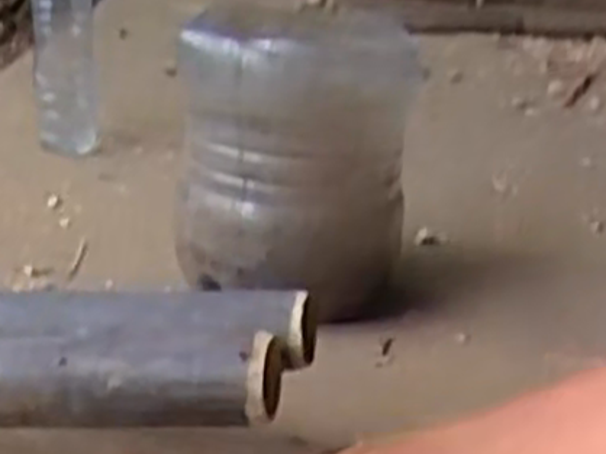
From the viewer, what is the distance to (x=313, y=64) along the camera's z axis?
1.09 meters

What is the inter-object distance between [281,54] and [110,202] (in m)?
0.48

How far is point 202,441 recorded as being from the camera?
2.888 feet

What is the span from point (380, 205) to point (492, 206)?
0.39 m

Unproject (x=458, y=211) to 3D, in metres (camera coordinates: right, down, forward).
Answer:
(0.190, -0.019, 1.412)

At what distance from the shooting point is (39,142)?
5.291ft

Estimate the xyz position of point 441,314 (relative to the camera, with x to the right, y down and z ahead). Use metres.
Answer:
(0.136, 0.086, 1.132)

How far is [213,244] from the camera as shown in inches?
43.35

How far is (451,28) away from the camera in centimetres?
191.5

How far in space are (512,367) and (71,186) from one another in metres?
0.70

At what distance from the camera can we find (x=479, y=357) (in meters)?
1.09

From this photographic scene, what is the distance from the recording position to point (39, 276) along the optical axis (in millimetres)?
1209

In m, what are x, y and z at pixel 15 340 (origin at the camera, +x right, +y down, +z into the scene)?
(-0.213, 0.084, 0.840)

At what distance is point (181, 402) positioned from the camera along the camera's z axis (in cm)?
77.3

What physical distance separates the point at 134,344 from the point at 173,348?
0.03 m

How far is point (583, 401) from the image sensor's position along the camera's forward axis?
0.834ft

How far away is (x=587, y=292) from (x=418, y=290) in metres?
0.21
